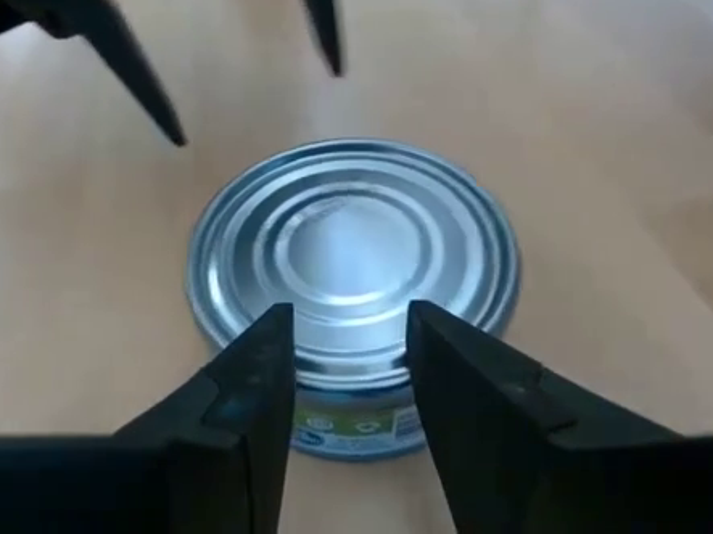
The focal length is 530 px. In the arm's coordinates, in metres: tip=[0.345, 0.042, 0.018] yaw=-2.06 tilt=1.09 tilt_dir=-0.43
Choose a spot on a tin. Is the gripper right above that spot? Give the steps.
Tin: pixel (353, 269)
Going straight down, the gripper lands at: (349, 357)
Gap right in the picture ≈ 0.002 m
Gap up in the picture ≈ 0.024 m
Picture right, in the arm's axes = (cos(yaw), sin(yaw)) = (cos(-2.06), sin(-2.06)) = (-0.470, -0.883)
Picture up, in the arm's axes = (-sin(yaw), cos(yaw)) = (0.883, -0.470)
Move = gap right × picture right + gap up × picture up = 0.002 × (-0.470, -0.883) + 0.024 × (0.883, -0.470) = (0.020, -0.013) m
Target = tip + move = (0.345, 0.042) + (0.020, -0.013) = (0.365, 0.029) m
Length of the move = √(0.020² + (-0.013)²) = 0.024 m
Lined up (within 0.02 m)? 0.024 ≥ 0.02, so no
